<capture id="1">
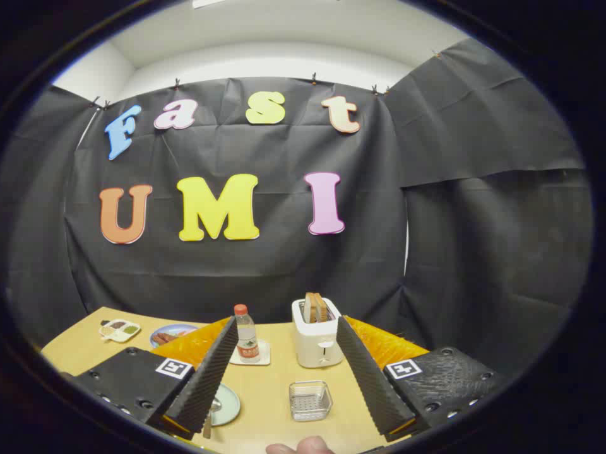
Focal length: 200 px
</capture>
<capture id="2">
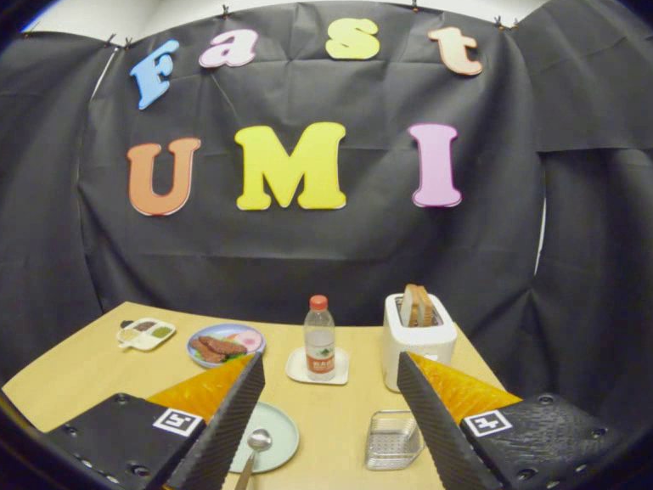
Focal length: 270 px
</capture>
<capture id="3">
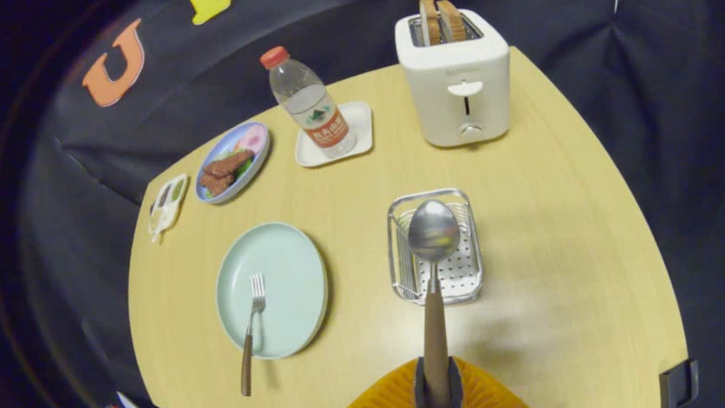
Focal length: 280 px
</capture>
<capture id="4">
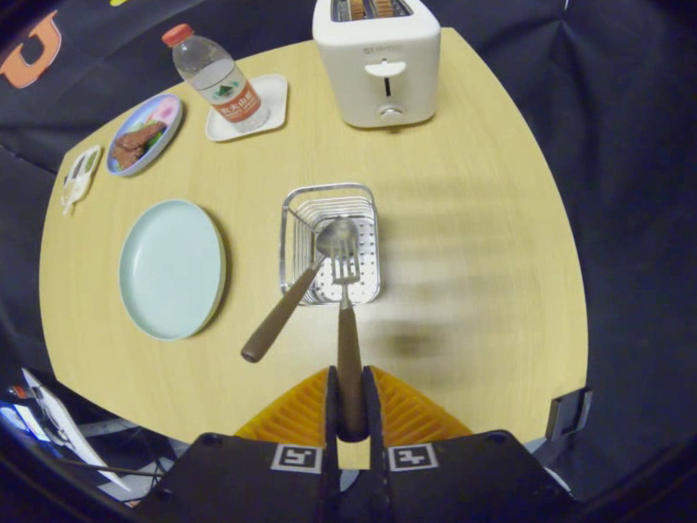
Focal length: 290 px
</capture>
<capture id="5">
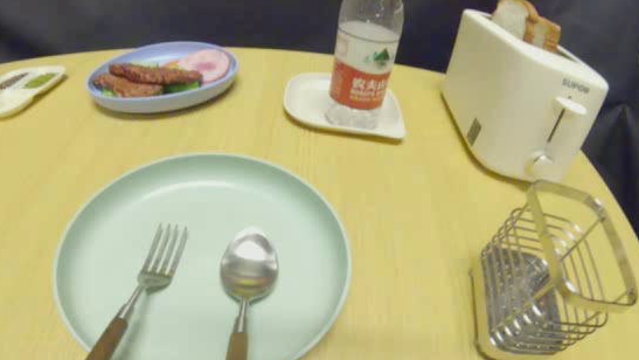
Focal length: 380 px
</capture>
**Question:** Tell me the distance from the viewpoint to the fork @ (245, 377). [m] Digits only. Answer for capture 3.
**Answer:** 0.259

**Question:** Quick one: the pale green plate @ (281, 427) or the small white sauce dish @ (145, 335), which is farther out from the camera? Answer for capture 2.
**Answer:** small white sauce dish

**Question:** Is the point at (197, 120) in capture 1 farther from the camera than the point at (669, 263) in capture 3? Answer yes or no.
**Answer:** yes

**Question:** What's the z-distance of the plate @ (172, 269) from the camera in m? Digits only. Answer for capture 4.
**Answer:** 0.331

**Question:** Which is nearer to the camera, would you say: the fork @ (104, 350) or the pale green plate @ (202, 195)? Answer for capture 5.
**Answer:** fork

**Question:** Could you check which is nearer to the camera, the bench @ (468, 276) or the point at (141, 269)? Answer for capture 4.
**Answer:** bench @ (468, 276)

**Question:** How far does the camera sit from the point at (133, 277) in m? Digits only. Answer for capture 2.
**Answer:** 0.873

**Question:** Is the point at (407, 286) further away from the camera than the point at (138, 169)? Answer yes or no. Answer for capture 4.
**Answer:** no

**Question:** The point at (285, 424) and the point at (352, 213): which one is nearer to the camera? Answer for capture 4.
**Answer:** point at (285, 424)

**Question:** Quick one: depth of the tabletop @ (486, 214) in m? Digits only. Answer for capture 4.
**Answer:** 0.284

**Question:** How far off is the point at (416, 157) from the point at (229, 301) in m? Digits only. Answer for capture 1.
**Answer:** 1.148

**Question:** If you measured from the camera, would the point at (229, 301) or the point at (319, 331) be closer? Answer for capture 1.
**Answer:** point at (319, 331)

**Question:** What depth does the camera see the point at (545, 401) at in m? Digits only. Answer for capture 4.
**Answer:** 0.236

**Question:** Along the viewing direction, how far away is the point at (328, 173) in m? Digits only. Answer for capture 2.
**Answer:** 0.827

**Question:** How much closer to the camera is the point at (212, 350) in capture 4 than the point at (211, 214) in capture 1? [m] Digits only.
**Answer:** 0.481

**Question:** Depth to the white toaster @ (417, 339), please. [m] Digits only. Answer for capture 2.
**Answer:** 0.409

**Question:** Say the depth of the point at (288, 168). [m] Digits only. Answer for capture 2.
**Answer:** 0.826

